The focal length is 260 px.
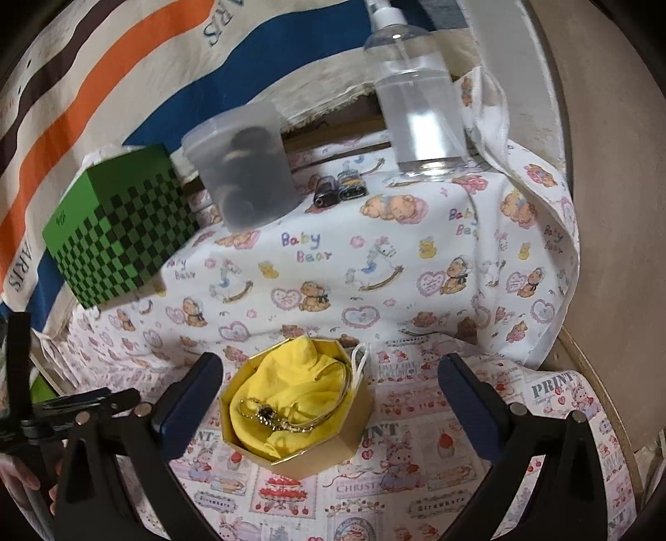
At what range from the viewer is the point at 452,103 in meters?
0.161

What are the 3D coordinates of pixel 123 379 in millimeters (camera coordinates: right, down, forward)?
(-356, 169, 304)

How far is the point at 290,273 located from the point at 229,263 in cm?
5.7

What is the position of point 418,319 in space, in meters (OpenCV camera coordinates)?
(0.083, 0.037, 0.231)

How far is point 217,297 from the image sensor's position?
0.231m

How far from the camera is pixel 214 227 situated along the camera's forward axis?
0.273m

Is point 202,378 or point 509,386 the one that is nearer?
point 202,378

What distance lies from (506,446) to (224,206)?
0.241m

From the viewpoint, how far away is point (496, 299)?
0.190 m

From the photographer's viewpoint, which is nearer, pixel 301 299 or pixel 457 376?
pixel 457 376

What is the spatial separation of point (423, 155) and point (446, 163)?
0.90 inches

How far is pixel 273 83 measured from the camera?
0.189 metres

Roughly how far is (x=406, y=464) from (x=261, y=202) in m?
0.235

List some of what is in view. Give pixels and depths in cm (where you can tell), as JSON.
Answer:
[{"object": "frosted plastic tub", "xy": [246, 167], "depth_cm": 18.7}, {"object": "octagonal gold box", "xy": [291, 410], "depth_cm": 19.6}, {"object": "green-and-black checkered box", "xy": [121, 225], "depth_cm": 17.5}, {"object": "clear spray bottle", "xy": [421, 100]}]

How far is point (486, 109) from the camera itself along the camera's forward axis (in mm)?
153

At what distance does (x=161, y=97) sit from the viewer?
0.191 metres

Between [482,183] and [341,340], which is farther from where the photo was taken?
[341,340]

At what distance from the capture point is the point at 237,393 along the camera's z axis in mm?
205
